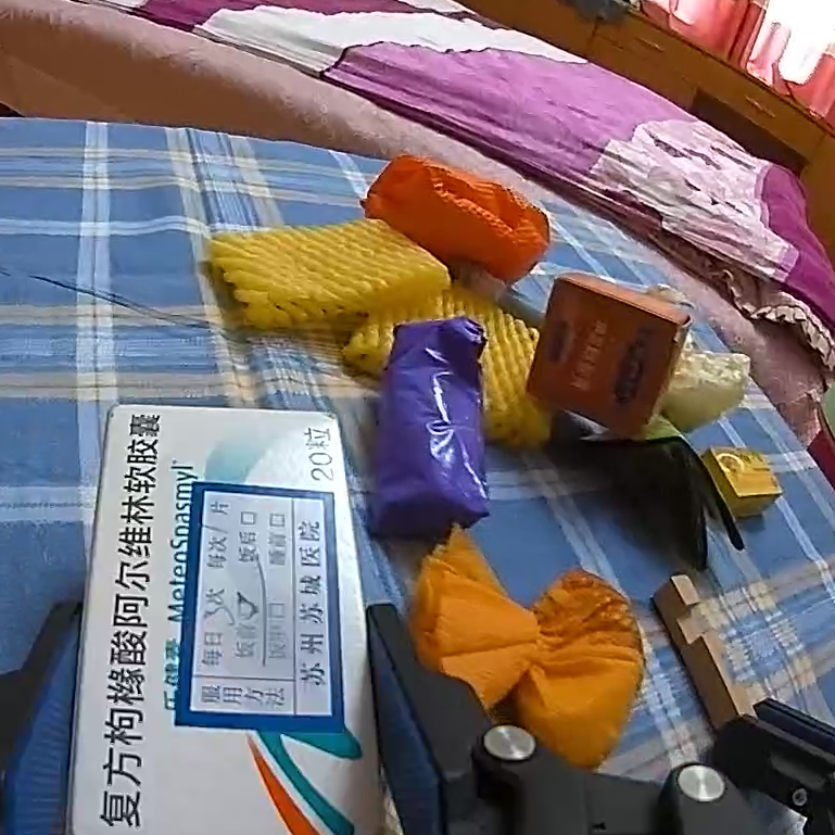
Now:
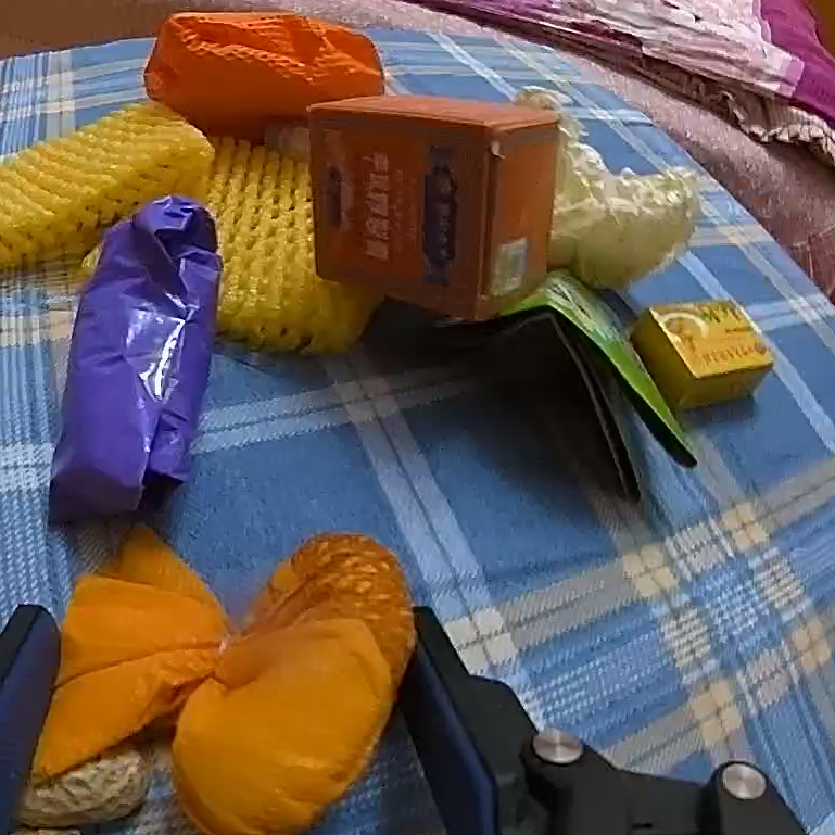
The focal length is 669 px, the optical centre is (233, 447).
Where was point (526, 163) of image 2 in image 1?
[677, 344]
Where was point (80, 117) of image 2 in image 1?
[286, 209]
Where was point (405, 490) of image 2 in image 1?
[583, 547]
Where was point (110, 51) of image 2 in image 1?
[281, 149]
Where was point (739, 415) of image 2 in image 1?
[755, 526]
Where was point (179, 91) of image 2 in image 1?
[401, 219]
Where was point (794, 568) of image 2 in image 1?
[791, 624]
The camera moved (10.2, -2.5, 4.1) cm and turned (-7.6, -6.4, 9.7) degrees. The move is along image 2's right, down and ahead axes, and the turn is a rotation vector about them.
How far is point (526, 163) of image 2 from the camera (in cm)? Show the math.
Match in image 1: (677, 344)
Lens distortion: too large to triangulate
Estimated depth ~ 12.5 cm
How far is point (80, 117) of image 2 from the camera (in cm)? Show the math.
Match in image 1: (286, 209)
Lens distortion: too large to triangulate
Estimated depth ~ 26.1 cm
